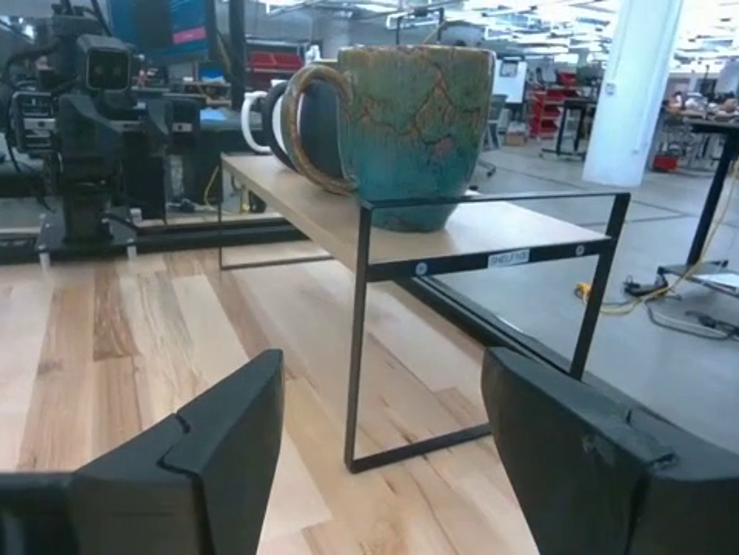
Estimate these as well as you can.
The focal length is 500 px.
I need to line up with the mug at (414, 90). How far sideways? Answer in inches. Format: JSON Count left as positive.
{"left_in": -1.4}
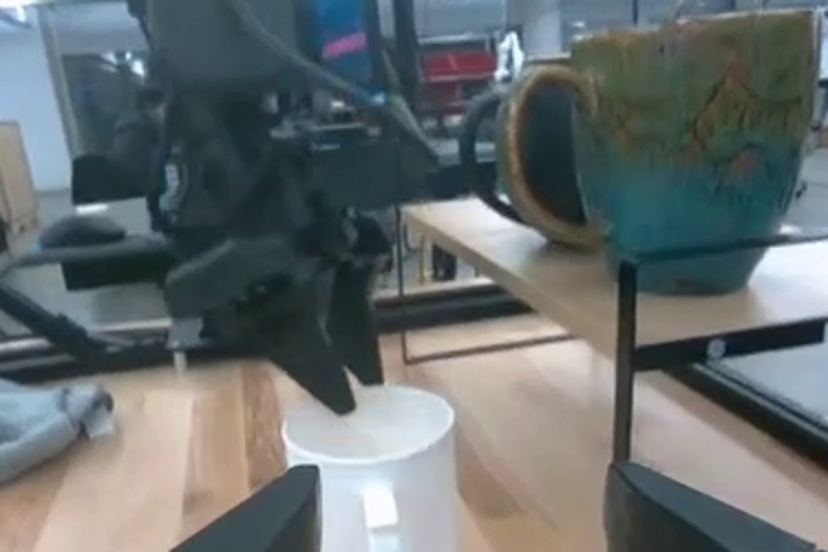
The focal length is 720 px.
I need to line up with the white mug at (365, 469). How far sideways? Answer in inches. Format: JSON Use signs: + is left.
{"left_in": 1.0}
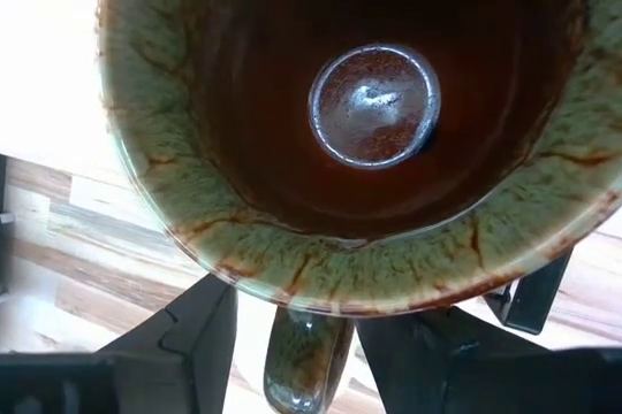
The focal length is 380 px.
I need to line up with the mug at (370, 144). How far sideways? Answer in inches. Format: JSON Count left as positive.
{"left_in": -1.1}
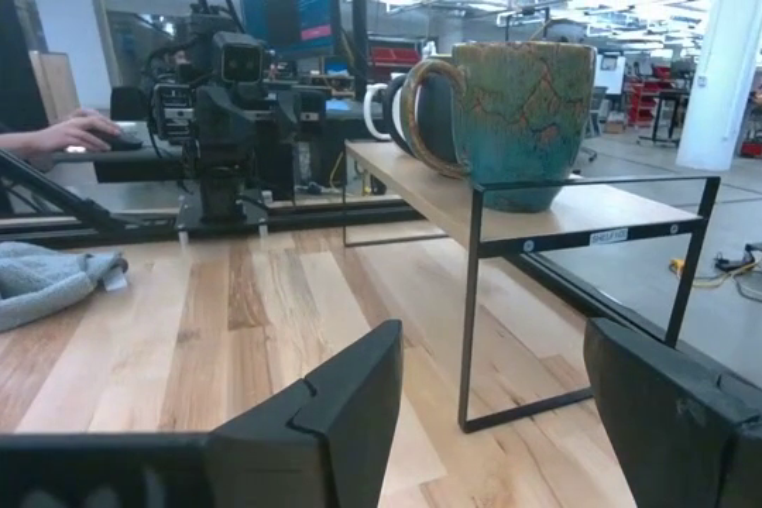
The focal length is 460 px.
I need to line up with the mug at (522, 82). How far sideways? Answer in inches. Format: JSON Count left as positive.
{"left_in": -1.4}
